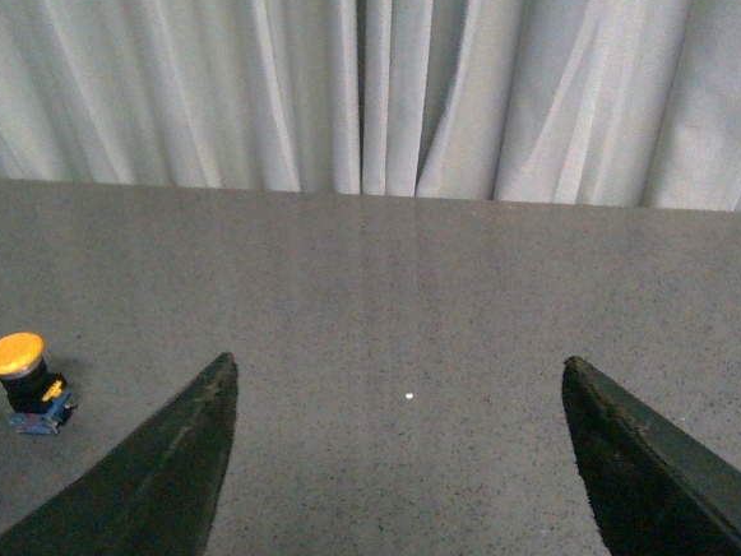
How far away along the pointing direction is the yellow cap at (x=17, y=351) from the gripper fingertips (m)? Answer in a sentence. The gripper's remaining advance to be level with the yellow cap at (x=17, y=351) is 0.187 m.
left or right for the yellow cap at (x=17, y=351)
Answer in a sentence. Relative to the gripper, the yellow cap at (x=17, y=351) is on the left.
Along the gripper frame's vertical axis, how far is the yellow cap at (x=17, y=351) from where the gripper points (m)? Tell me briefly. Move the gripper 0.157 m down.
